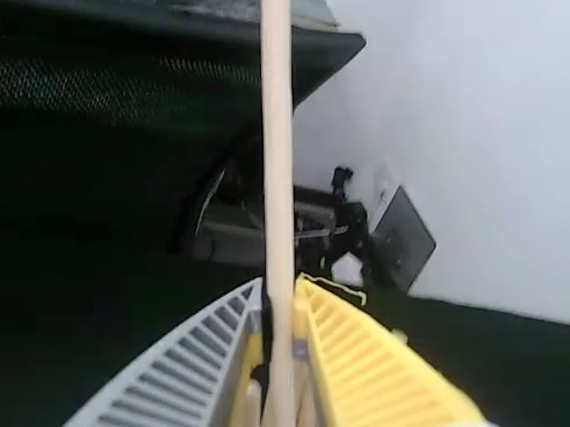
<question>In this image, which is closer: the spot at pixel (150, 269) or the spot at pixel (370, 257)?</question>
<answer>The spot at pixel (150, 269).</answer>
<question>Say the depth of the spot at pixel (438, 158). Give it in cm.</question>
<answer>About 124.2 cm.</answer>
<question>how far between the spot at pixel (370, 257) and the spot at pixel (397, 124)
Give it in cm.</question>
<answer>About 37.2 cm.</answer>
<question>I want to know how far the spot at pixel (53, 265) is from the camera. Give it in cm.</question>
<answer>About 40.0 cm.</answer>
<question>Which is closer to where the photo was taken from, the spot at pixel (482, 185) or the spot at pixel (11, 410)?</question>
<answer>The spot at pixel (11, 410).</answer>
